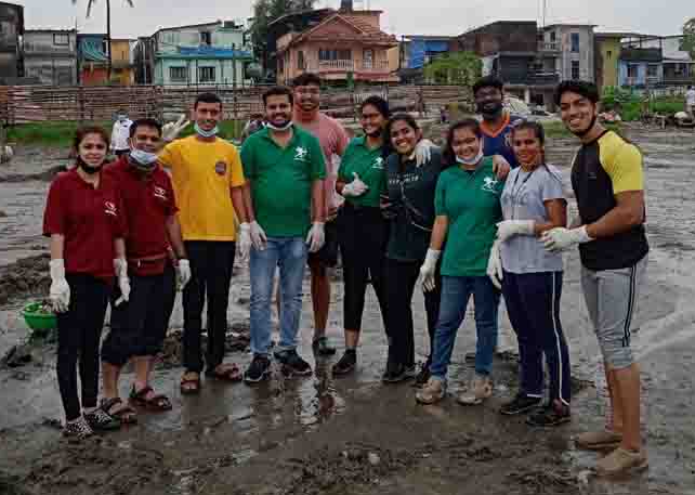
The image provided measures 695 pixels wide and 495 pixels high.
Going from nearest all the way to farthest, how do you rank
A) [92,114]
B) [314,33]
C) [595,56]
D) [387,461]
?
[387,461], [92,114], [314,33], [595,56]

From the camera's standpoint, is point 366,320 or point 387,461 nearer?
point 387,461

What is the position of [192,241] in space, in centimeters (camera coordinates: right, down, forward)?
(-99, -4, 551)

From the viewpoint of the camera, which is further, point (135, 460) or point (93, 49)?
point (93, 49)

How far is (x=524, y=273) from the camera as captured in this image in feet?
16.4

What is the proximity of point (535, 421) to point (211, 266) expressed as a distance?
7.10 ft

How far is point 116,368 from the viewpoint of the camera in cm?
523

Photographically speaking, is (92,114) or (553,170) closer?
(553,170)

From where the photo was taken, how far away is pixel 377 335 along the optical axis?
7.17 metres

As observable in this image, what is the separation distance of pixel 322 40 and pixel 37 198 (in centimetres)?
3725

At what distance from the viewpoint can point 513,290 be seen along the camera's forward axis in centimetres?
515

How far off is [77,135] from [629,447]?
3.31 m

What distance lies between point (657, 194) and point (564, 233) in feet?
44.7

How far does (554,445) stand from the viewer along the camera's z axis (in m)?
4.79

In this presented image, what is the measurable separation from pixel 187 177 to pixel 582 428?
9.12ft

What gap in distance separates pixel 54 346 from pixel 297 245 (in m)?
2.22

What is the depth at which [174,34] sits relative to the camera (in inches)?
2245

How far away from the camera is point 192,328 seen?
5.61m

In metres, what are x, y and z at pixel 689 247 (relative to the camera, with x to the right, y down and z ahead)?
(4.28, -0.01, 11.21)

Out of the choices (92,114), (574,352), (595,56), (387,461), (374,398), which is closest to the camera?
(387,461)

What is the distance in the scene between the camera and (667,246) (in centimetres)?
1130

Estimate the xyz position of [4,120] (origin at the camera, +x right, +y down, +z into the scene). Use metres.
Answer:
(-13.61, -5.02, 33.89)

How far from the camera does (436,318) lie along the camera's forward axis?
5.80 m
